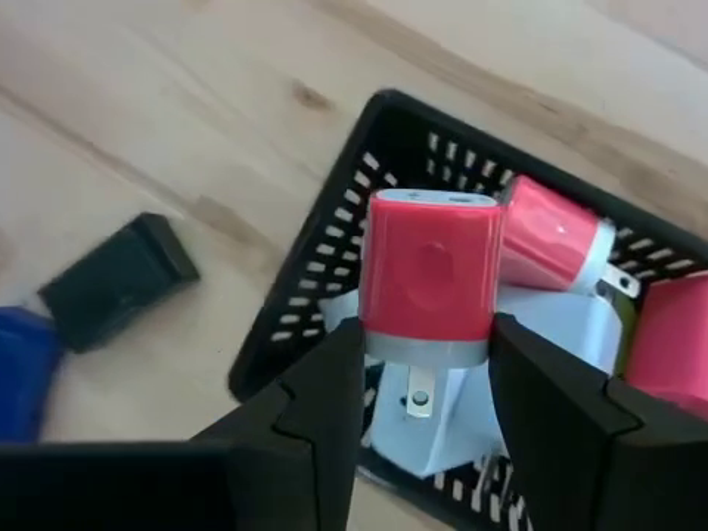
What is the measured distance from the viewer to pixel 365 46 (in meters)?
0.208

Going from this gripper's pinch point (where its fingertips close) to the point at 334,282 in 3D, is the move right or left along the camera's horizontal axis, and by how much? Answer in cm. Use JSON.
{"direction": "left", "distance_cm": 2.6}

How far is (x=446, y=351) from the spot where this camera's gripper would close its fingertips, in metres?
0.011

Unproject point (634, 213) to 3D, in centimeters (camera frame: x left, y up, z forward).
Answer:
(-8.5, 1.6, 13.8)

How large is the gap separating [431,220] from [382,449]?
0.083 metres

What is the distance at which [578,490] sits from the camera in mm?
62

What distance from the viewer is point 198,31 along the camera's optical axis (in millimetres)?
224

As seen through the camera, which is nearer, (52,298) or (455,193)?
(455,193)

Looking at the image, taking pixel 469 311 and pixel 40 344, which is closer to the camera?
pixel 469 311

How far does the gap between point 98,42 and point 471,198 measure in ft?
0.710

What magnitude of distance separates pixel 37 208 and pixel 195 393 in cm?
11.8

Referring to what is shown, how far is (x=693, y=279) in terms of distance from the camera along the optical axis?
0.455 feet

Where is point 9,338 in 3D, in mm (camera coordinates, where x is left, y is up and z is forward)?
(152, -32, 224)

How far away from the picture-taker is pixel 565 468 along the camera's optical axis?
66 mm

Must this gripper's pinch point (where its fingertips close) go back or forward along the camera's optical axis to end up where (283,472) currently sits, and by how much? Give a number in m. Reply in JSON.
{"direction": "back", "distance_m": 0.056}

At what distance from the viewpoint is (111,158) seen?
232mm

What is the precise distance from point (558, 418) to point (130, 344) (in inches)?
8.23

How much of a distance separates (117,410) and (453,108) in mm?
204

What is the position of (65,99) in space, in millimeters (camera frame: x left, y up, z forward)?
(136, 79, 238)

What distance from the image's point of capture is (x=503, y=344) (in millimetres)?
89

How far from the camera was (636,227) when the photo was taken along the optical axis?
0.139 meters

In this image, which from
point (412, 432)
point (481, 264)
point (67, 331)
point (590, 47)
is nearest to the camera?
point (481, 264)

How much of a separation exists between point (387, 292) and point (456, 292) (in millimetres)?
14

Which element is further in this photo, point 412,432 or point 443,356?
point 412,432

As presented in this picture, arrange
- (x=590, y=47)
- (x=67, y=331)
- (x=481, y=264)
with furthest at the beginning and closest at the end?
(x=67, y=331), (x=590, y=47), (x=481, y=264)

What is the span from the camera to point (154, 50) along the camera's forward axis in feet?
0.750

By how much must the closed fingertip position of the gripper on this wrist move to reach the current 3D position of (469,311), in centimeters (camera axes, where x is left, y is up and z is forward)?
(-0.4, 0.9, -1.3)
